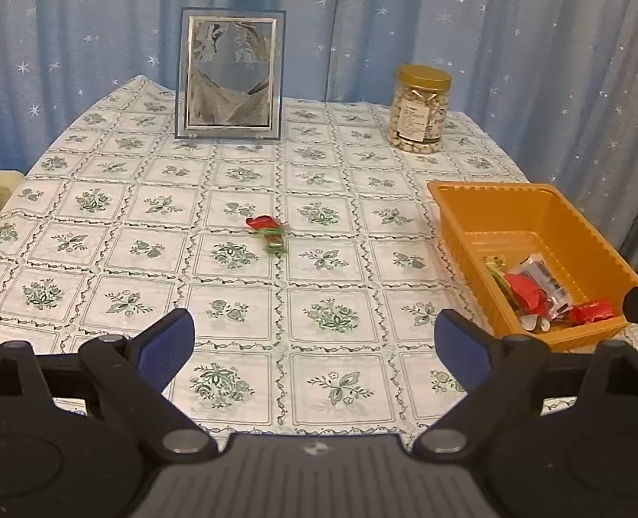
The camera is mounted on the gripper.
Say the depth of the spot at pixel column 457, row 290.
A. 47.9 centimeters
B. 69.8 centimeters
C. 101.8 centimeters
A. 47.9 centimeters
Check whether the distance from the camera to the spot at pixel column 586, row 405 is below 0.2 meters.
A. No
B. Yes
B. Yes
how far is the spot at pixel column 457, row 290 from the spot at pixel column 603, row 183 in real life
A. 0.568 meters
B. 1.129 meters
B. 1.129 meters
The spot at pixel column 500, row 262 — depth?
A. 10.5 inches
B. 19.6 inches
B. 19.6 inches
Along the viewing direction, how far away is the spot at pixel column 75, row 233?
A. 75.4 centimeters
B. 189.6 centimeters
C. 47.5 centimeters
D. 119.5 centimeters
C. 47.5 centimeters
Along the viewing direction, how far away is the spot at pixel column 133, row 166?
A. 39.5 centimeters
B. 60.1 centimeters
B. 60.1 centimeters
